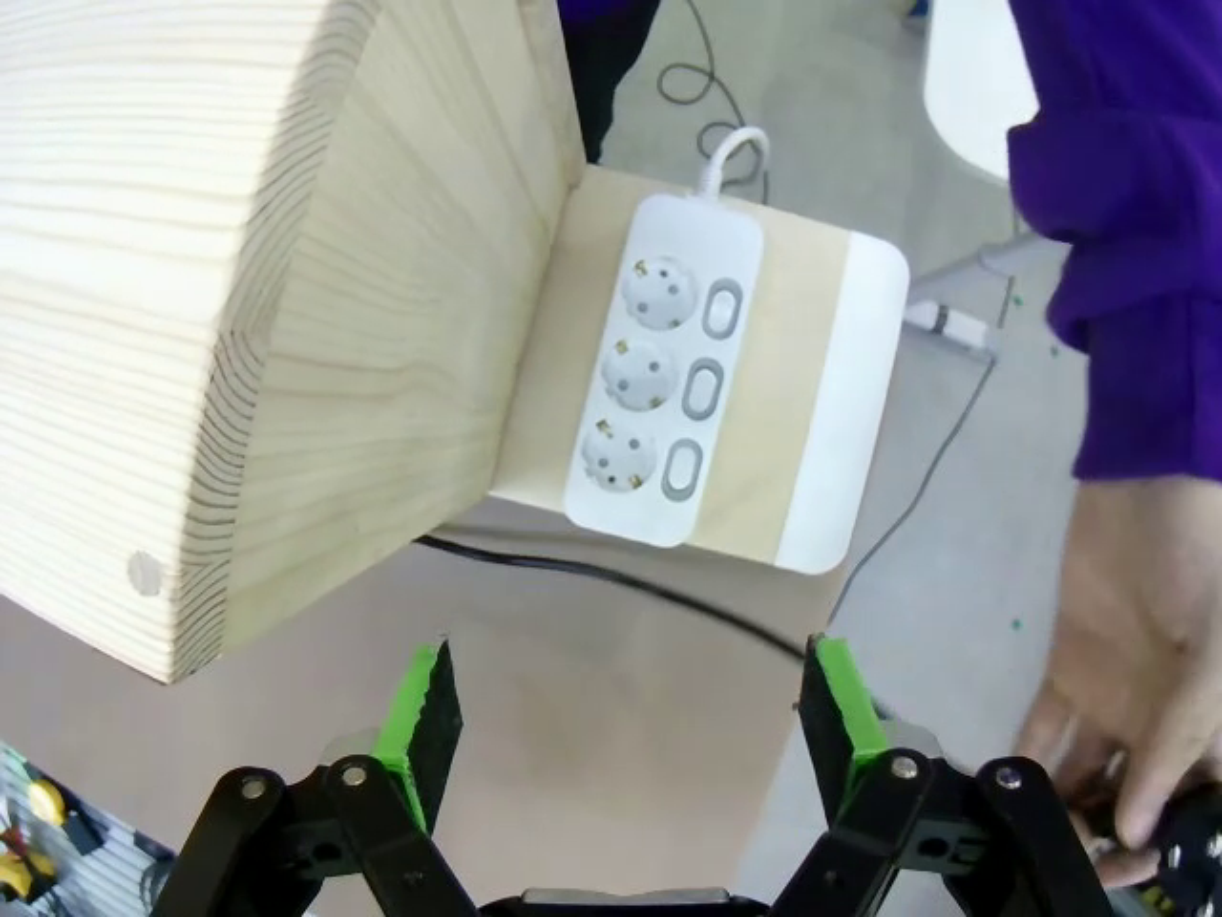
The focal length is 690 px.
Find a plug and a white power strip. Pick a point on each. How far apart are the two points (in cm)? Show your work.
Plug: at (617, 453), depth ≈ 34.5 cm
White power strip: at (694, 253), depth ≈ 33.9 cm
Offset across the image ≈ 11.0 cm
Depth offset = 34.5 − 33.9 = 0.6 cm
Distance = √(offset across the image² + depth offset²) = √(11.0² + 0.6²) = 11.0 cm
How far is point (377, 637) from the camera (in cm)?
44.9
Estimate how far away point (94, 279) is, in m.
0.094
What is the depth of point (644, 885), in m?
0.461
